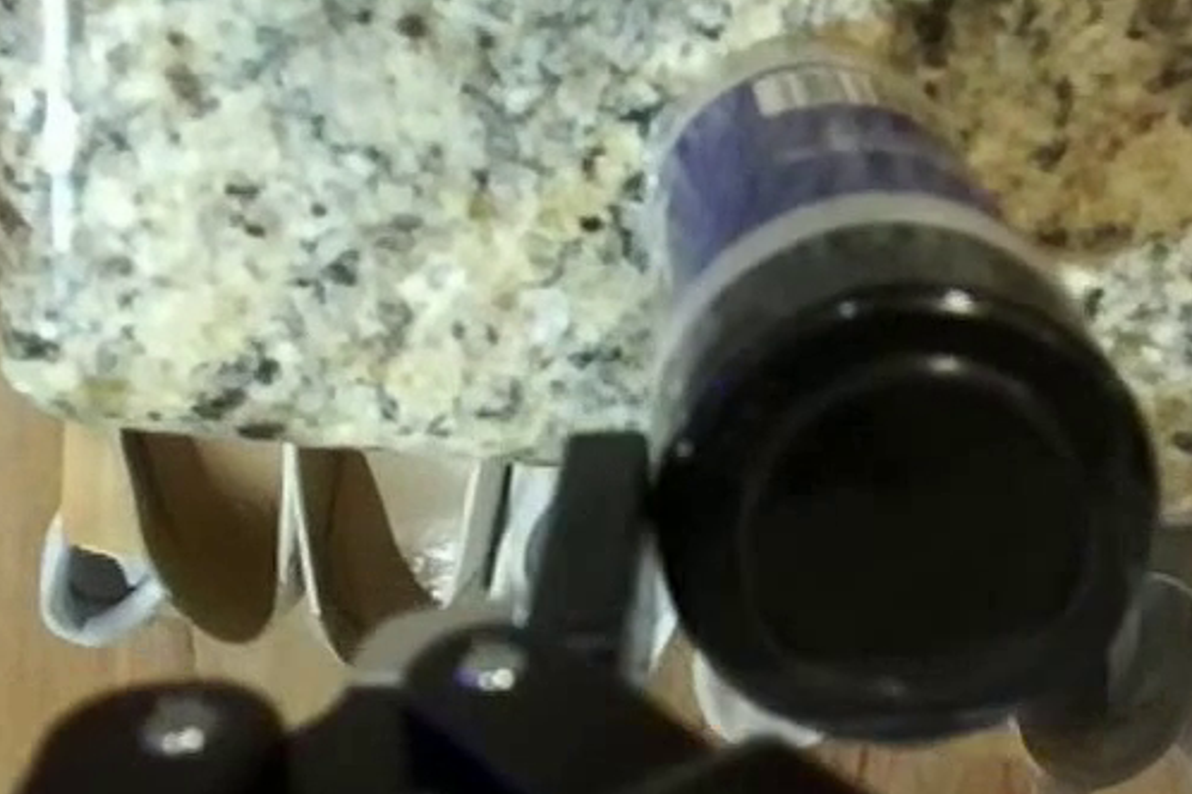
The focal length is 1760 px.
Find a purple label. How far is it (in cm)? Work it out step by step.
Location: (803, 139)
Edges: (664, 192), (930, 130)
Apparent size = √((930 − 664)² + (192 − 130)²) = 273 px
True size ≈ 3.3 cm
Depth = focal length × true size ÷ apparent size = 1760 × 3.3 ÷ 273 = 21.3 cm
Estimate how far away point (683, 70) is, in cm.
24.7
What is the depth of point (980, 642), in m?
0.160
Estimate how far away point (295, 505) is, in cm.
64.6
